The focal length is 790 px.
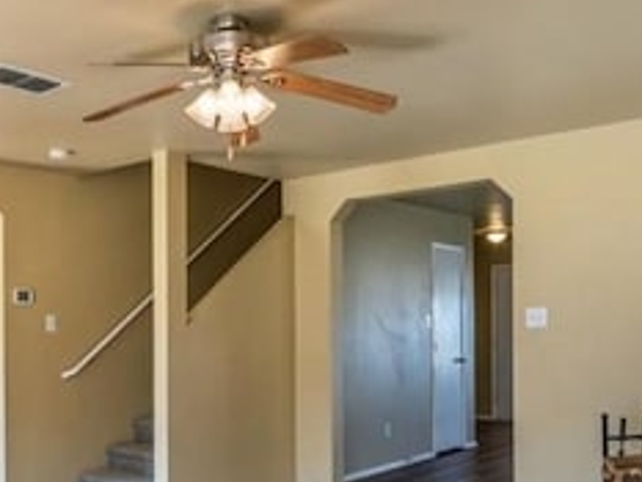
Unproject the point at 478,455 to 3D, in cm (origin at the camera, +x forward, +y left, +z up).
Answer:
(795, -148, -213)

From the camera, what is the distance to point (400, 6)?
301cm

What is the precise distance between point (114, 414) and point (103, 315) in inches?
30.6

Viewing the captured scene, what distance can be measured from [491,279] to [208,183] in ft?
19.7

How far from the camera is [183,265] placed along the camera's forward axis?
5175 mm

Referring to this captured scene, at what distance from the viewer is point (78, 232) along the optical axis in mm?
5735

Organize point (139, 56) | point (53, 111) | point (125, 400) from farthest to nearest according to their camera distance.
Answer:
point (125, 400) → point (53, 111) → point (139, 56)

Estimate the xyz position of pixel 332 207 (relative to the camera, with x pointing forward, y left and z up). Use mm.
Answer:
(5961, -40, 221)

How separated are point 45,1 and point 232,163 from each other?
2.85 m

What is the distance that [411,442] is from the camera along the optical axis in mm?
7476

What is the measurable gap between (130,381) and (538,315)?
3.01 m

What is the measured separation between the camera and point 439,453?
7935 mm

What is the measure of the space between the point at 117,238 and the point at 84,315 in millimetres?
687

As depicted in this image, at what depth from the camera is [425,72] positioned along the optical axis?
12.3 feet

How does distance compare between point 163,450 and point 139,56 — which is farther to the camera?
point 163,450

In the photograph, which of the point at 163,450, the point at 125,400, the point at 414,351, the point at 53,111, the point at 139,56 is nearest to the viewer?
the point at 139,56

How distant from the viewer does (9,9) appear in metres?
2.77

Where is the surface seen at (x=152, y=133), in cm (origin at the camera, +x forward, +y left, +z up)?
(460, 100, 61)

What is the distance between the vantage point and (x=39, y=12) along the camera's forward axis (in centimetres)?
282

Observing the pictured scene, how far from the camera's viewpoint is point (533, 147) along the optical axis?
205 inches

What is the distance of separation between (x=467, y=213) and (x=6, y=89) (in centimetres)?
570

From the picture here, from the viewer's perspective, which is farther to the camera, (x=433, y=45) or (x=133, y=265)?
(x=133, y=265)
